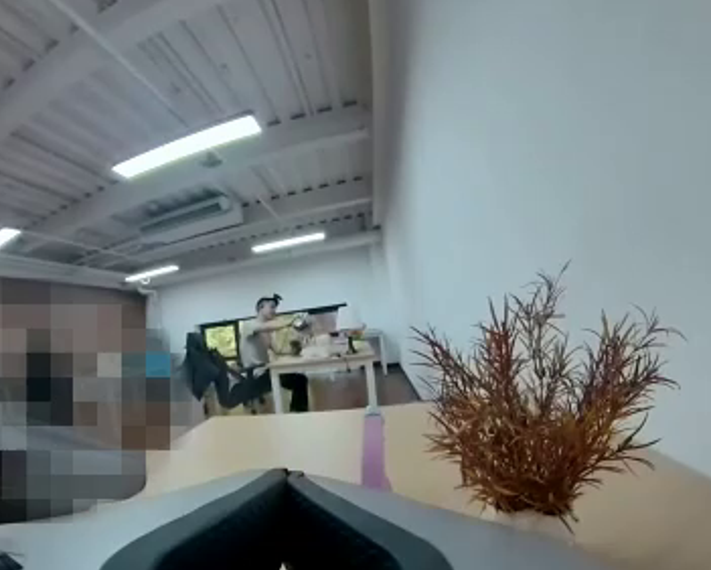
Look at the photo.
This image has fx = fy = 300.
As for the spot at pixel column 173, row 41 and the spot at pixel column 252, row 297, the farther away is the spot at pixel column 252, row 297.
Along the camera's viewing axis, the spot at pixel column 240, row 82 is 2.25 meters out.
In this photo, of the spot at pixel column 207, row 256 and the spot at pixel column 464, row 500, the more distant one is the spot at pixel column 207, row 256.
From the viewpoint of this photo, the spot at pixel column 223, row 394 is 2.53 meters away.
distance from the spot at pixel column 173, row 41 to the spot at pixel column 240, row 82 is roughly 0.69 meters
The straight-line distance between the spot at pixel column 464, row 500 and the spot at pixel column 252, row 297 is 4.53 meters.
